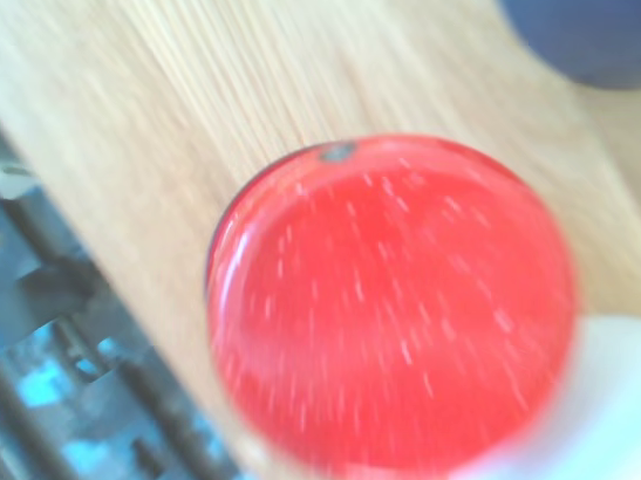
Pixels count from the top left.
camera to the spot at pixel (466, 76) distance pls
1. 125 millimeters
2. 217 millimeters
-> 2
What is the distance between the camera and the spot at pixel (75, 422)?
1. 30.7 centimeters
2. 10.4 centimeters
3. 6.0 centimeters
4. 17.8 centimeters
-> 1
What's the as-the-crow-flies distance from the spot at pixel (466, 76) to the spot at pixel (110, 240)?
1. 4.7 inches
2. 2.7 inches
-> 1
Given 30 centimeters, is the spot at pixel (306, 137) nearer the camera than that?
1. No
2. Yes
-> 2
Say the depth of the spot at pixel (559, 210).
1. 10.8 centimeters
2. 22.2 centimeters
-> 2
